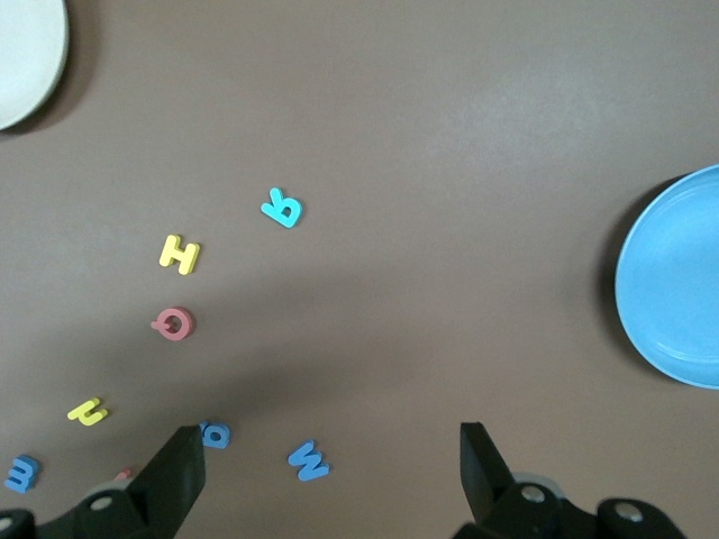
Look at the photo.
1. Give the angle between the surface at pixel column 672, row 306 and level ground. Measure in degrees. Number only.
2
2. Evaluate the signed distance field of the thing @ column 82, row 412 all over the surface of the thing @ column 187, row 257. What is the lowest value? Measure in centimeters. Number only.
16.4
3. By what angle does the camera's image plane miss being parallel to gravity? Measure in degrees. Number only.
81
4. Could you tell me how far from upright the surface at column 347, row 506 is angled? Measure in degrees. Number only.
90
